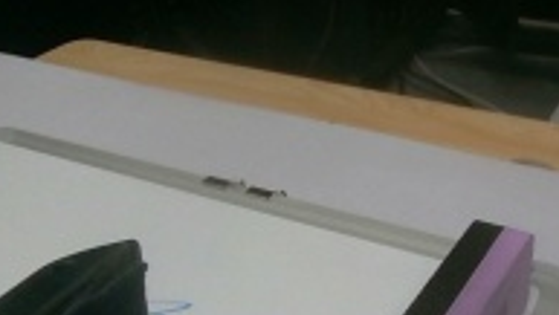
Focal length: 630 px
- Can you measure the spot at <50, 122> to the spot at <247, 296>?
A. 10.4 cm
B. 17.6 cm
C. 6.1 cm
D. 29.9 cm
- D
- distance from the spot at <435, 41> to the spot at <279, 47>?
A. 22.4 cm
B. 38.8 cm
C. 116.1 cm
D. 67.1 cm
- D
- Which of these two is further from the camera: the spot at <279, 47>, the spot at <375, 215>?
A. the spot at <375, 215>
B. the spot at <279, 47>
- B
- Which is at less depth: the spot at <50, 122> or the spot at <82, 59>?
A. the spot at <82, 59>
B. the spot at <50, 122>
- B
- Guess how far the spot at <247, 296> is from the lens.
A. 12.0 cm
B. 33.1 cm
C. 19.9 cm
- B
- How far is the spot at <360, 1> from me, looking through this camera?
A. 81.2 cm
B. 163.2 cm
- B
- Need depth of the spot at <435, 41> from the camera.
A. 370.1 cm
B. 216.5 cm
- B
